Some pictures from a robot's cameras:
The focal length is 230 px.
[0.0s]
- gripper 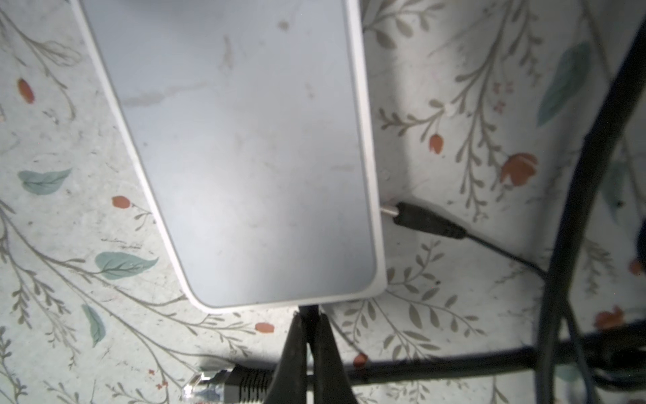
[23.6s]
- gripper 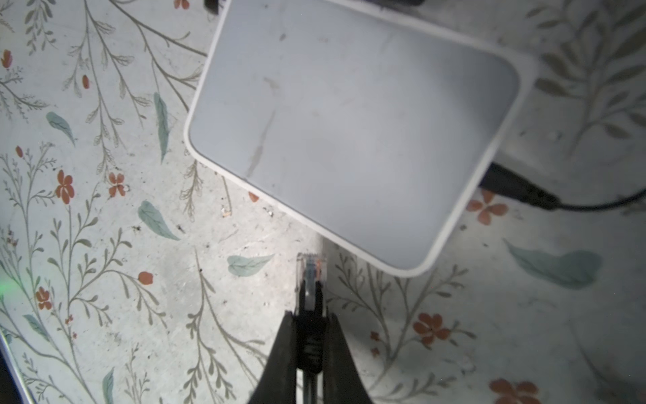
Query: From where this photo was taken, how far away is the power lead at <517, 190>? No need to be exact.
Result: 8 cm
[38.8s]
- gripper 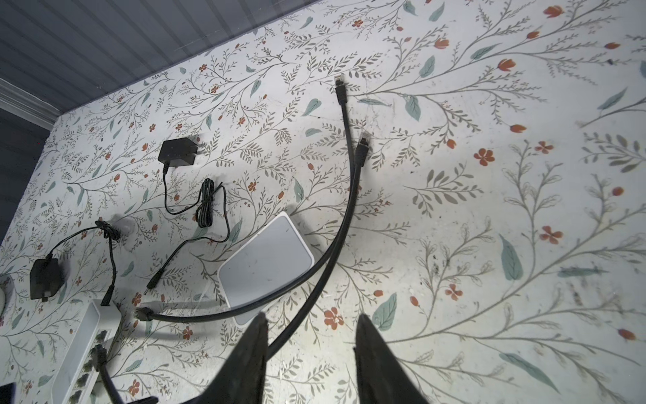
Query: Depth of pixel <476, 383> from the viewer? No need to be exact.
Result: 17 cm
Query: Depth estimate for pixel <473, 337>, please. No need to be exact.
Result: 18 cm
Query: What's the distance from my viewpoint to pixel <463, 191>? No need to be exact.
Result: 22 cm
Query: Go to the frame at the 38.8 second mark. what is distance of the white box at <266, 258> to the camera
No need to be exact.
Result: 24 cm
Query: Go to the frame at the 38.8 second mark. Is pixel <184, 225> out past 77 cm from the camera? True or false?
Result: false
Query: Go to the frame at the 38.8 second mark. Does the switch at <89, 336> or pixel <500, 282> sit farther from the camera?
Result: the switch at <89, 336>
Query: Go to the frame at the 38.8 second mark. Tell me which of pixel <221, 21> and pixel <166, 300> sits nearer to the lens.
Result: pixel <166, 300>
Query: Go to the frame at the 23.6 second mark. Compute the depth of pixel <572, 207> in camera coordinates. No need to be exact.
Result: 8 cm
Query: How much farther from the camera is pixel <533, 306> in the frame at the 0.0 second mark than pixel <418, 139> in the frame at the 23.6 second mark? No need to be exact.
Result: 2 cm
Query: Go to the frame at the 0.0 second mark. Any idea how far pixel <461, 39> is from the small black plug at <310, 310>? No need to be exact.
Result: 10 cm
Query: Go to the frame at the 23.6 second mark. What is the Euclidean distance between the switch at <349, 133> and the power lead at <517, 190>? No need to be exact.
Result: 6 cm
